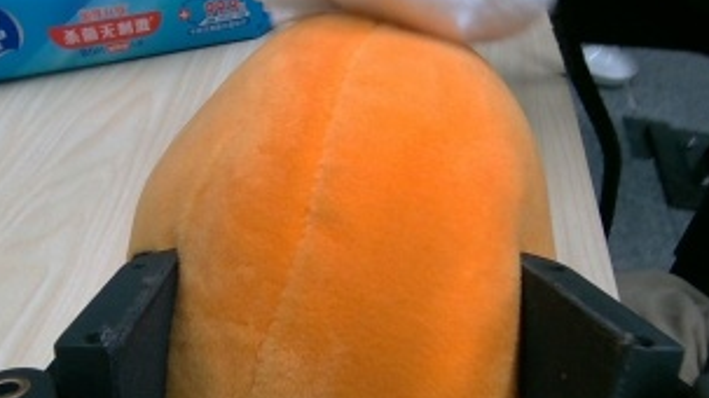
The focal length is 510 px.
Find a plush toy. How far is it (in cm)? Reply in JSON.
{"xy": [345, 197], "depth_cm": 7.8}
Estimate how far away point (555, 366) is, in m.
0.077
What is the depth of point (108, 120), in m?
0.270
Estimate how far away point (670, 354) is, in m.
0.063
